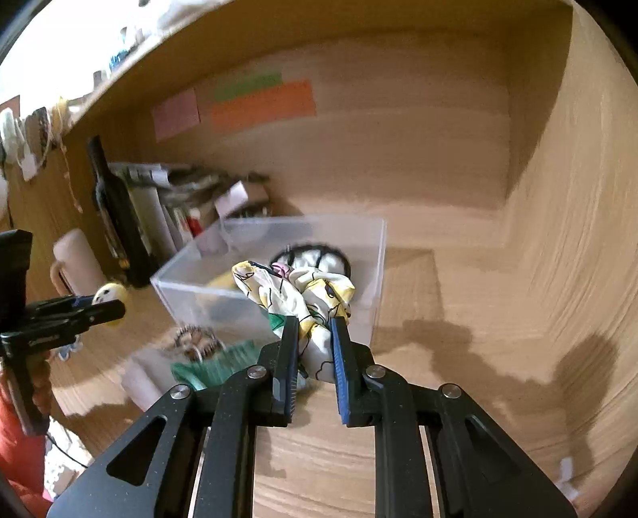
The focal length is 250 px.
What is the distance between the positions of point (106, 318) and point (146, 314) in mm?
172

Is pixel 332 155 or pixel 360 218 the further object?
pixel 332 155

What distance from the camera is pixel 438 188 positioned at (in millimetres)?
357

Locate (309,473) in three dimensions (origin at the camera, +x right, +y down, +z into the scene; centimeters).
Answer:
(-0.6, 16.0, 13.3)

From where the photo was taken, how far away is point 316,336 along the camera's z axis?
108 mm

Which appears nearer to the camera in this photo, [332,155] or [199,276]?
[199,276]

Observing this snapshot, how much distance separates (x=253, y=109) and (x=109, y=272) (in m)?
0.456

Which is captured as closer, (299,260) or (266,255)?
(299,260)

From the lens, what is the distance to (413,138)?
12.90 inches

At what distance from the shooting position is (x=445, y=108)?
28.3 cm

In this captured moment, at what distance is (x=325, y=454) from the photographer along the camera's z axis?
146 millimetres

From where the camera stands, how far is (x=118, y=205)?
30.4cm

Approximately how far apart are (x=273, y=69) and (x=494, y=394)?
1.694 feet

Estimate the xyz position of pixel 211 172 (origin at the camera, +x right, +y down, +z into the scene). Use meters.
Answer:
(-0.215, -0.176, 0.443)

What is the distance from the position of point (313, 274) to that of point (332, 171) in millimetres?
289

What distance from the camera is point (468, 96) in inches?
10.14

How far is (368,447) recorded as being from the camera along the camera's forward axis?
0.147m

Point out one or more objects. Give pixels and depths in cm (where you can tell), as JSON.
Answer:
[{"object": "bin", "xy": [374, 255]}, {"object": "striped hair tie", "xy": [194, 340]}, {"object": "white pouch", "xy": [138, 375], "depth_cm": 14.8}]
